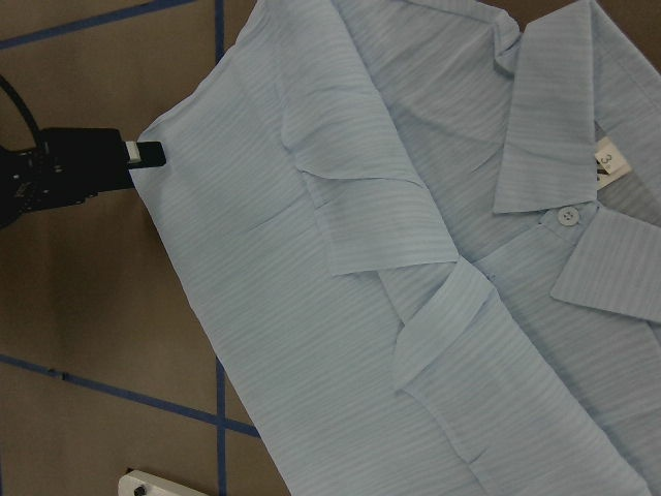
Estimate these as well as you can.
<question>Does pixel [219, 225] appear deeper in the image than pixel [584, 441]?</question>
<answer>yep</answer>
